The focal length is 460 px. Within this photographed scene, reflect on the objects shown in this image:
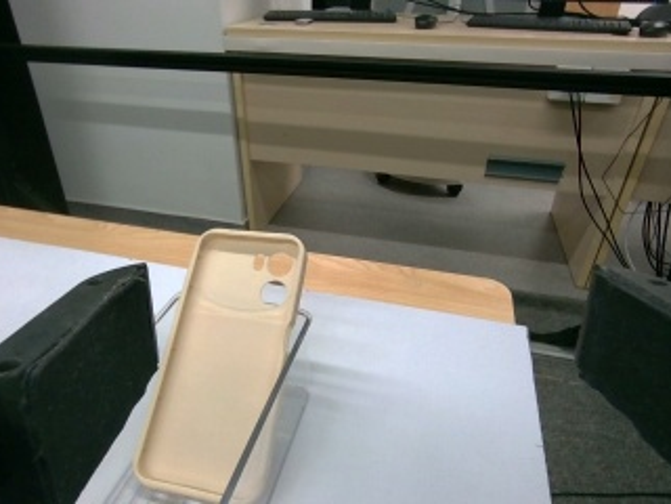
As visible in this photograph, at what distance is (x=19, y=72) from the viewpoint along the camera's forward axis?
1.30 m

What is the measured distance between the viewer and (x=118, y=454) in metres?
0.29

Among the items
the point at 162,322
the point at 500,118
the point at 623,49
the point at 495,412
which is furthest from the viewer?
the point at 500,118

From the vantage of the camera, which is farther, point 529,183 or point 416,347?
point 529,183

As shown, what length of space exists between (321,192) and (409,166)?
74.8 cm

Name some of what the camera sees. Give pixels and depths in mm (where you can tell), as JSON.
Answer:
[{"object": "desk", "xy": [468, 95]}, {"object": "case", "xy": [223, 368], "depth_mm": 289}]

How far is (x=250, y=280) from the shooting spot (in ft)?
1.03

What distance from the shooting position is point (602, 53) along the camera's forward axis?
3.779 feet

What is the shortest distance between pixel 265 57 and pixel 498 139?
709mm

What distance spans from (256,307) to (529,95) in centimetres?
120.3

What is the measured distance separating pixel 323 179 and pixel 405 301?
1858 millimetres

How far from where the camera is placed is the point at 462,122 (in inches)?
52.73

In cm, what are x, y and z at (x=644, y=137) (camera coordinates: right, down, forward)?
(83.1, -30.7, 123.7)

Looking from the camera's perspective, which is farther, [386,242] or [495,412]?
[386,242]

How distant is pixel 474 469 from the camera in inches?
11.22

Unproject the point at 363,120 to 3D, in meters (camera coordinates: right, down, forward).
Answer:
(0.087, -0.406, 1.413)

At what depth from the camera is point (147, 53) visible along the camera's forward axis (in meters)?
1.13

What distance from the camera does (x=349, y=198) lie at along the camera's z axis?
2.10 m
